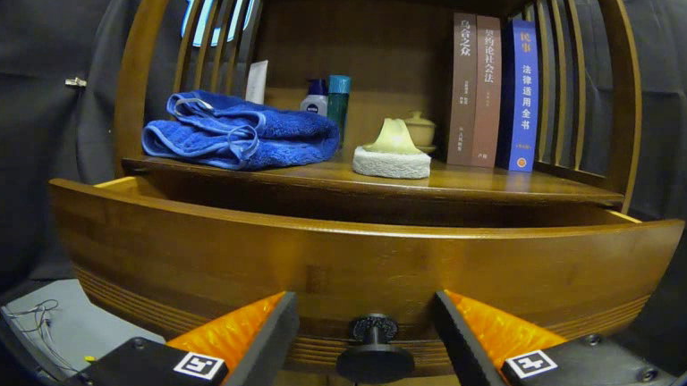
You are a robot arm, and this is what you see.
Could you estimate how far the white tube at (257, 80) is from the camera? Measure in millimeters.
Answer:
462 millimeters.
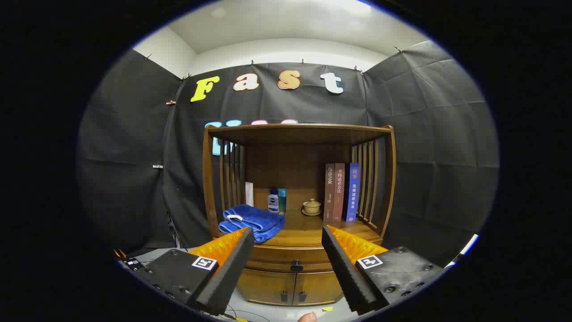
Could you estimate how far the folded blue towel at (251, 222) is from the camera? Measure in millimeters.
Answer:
419 millimeters.
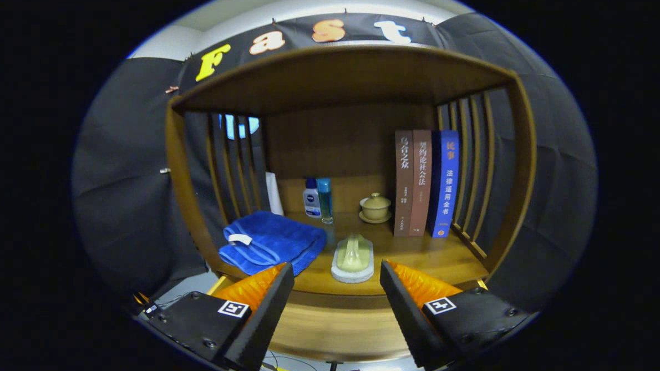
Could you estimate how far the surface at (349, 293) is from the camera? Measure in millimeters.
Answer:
239 millimeters.
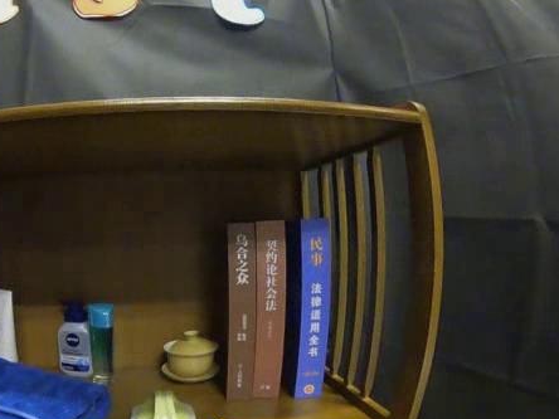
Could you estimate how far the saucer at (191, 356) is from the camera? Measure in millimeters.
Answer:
546 millimeters.
